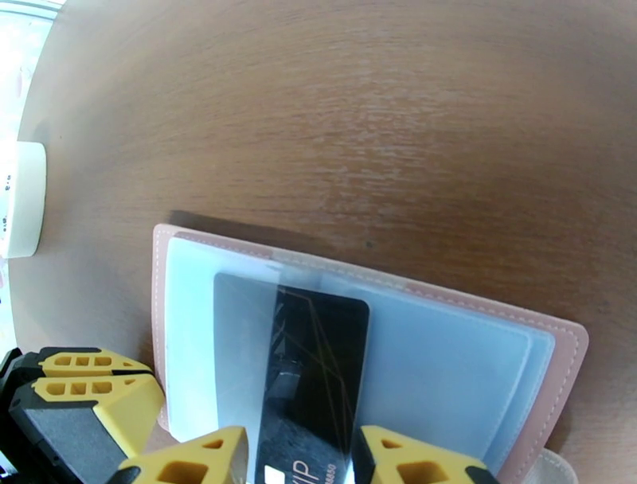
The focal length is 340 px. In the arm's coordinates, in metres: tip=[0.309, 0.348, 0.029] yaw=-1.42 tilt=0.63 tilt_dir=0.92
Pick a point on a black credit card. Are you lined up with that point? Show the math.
Black credit card: at (319, 357)
Where the gripper would land, going straight down: (331, 418)
Offset right in the image ~ -0.004 m
Offset up in the image ~ 0.021 m
Image right, in the arm's axes = (cos(yaw), sin(yaw)) = (cos(-1.42), sin(-1.42)) = (0.150, -0.989)
Image up, in the arm's axes = (-sin(yaw), cos(yaw)) = (0.989, 0.150)
Move = offset right * image right + offset up * image up = -0.004 * (0.150, -0.989) + 0.021 * (0.989, 0.150) = (0.020, 0.007) m
Goal = tip + move = (0.309, 0.348) + (0.020, 0.007) = (0.329, 0.355) m
Length of the move = sqrt(0.020**2 + 0.007**2) = 0.021 m
Lined up (within 0.02 m)? 0.021 >= 0.02, so no
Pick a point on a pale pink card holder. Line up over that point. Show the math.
Pale pink card holder: at (557, 341)
Where the gripper would land, going straight down: (331, 418)
Offset right in the image ~ 0.068 m
Offset up in the image ~ 0.027 m
Image right, in the arm's axes = (cos(yaw), sin(yaw)) = (cos(-1.42), sin(-1.42)) = (0.150, -0.989)
Image up, in the arm's axes = (-sin(yaw), cos(yaw)) = (0.989, 0.150)
Move = offset right * image right + offset up * image up = 0.068 * (0.150, -0.989) + 0.027 * (0.989, 0.150) = (0.037, -0.063) m
Goal = tip + move = (0.309, 0.348) + (0.037, -0.063) = (0.346, 0.285) m
Length of the move = sqrt(0.037**2 + (-0.063)**2) = 0.073 m
Lined up before the move (within 0.02 m)? 0.073 >= 0.02, so no
